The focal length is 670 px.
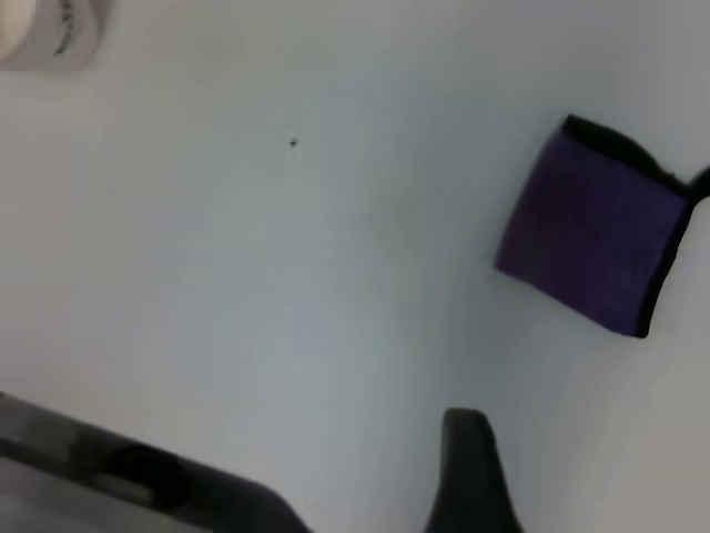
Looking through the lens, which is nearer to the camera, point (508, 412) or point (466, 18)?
point (466, 18)

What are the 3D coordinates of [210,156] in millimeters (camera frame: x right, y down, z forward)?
(-93, -78, 453)

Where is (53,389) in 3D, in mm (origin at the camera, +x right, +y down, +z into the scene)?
(-210, 83, 485)

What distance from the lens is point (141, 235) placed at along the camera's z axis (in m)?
0.463

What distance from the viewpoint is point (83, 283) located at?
1.542 feet

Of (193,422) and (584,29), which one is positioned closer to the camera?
(584,29)

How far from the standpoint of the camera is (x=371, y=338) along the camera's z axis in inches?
18.82

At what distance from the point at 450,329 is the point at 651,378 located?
147mm

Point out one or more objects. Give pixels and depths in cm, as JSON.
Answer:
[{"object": "cup", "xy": [51, 30], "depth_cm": 36.1}, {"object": "rag", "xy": [592, 228], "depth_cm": 46.0}]

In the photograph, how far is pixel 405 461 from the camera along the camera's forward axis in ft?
1.627

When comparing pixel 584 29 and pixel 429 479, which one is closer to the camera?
pixel 584 29

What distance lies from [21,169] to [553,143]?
35.3cm

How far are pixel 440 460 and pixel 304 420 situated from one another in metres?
0.104

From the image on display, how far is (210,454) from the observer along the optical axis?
0.495 metres

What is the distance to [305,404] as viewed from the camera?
0.488m

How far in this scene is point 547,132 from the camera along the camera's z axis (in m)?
0.450

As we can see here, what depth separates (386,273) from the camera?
18.48 inches

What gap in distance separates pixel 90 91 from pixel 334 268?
0.197m
